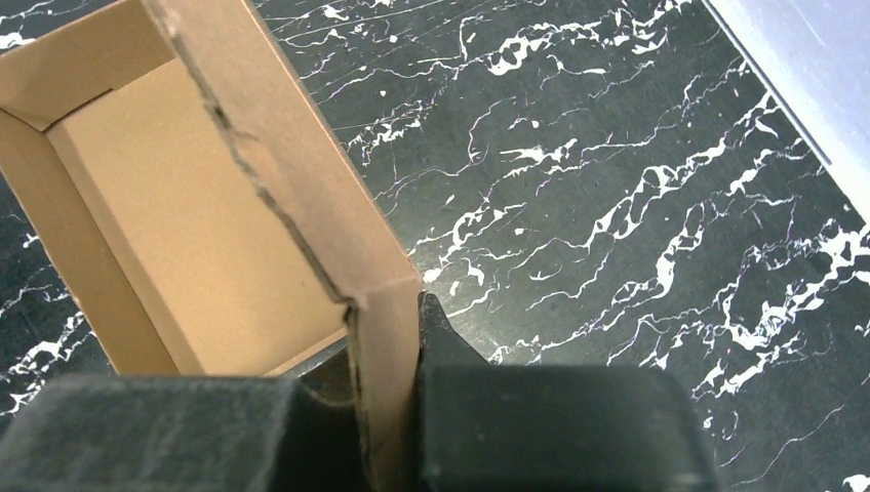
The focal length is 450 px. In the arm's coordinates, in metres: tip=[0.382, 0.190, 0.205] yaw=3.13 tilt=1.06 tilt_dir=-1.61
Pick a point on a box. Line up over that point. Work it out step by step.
Box: at (225, 250)
Going straight down, the gripper lands at: (408, 319)
Gap right in the image: about -0.136 m
Gap up in the image: about 0.051 m
Image right, in the arm's axes = (cos(yaw), sin(yaw)) = (cos(3.13), sin(3.13)) = (-1.000, 0.012)
Image up, in the arm's axes = (-sin(yaw), cos(yaw)) = (-0.012, -1.000)
Move = gap right * image right + gap up * image up = -0.136 * (-1.000, 0.012) + 0.051 * (-0.012, -1.000) = (0.135, -0.053) m
Target = tip + move = (0.382, 0.190) + (0.135, -0.053) = (0.517, 0.137) m
Length of the move = sqrt(0.135^2 + (-0.053)^2) = 0.145 m
Lined up before moving (within 0.02 m)? 0.145 >= 0.02, so no
